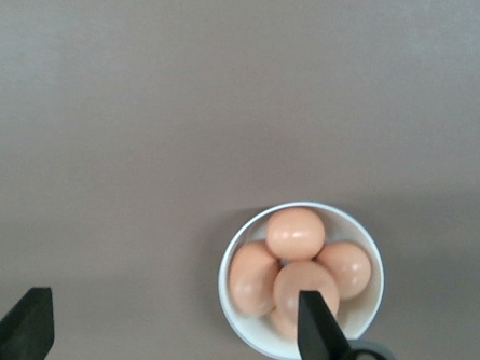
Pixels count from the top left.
Input: How far in front of the tool tip does the bowl located at <232, 313> sit along the tool axis, ignoring sideways offset?
Output: About 0.134 meters.
Input: With depth held fixed, what translation aligns the gripper with the bowl located at <232, 313>?
Output: 0.031 meters to the right, then 0.078 meters down.
